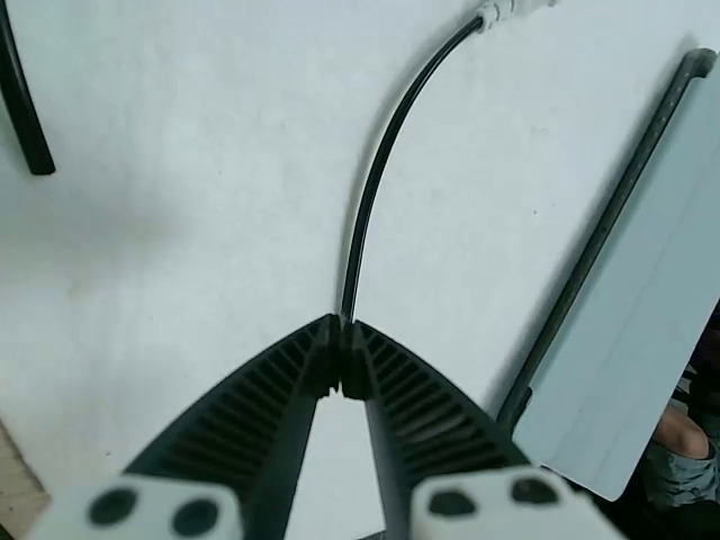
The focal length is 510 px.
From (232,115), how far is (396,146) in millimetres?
67

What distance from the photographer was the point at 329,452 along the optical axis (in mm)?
219

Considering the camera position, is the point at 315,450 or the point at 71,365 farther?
the point at 315,450

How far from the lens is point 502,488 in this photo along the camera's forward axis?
78mm

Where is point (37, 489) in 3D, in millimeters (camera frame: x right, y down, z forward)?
(-92, 66, 148)

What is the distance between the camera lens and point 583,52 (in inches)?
9.37

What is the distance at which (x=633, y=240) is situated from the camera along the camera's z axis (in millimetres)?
293

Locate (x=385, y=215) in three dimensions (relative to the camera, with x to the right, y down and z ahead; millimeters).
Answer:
(12, -18, 198)

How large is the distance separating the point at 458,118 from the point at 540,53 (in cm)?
5.3

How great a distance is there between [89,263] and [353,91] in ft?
0.32

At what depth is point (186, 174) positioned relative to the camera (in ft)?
0.48

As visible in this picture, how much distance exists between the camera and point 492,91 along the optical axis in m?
0.21

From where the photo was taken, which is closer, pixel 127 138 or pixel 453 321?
pixel 127 138

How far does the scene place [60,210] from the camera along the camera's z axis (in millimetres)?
128

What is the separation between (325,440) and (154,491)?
5.72 inches

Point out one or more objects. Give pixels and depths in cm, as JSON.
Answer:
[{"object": "dark strip", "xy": [587, 258], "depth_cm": 28.9}]

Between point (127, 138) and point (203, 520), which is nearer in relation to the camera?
point (203, 520)

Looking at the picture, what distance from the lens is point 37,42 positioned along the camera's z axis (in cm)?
11.4
